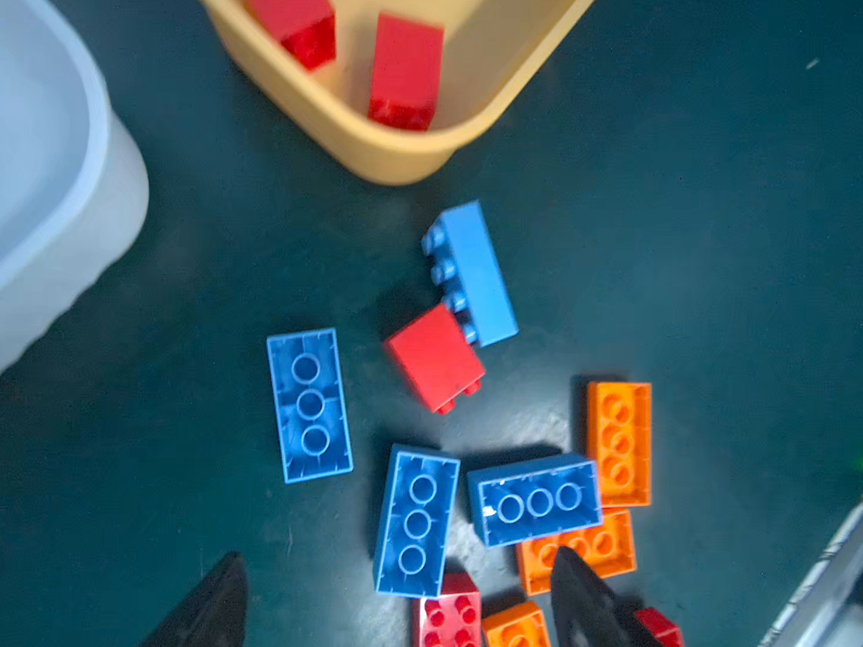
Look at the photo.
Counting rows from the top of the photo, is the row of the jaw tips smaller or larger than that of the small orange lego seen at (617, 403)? larger
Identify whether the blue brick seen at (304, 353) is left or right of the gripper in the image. left
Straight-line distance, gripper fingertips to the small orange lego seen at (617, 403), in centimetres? 17.8
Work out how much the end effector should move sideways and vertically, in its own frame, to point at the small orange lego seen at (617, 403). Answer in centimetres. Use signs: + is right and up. 12.3, -5.1
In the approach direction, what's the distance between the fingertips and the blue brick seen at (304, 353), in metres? 0.101
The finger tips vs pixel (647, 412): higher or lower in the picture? lower
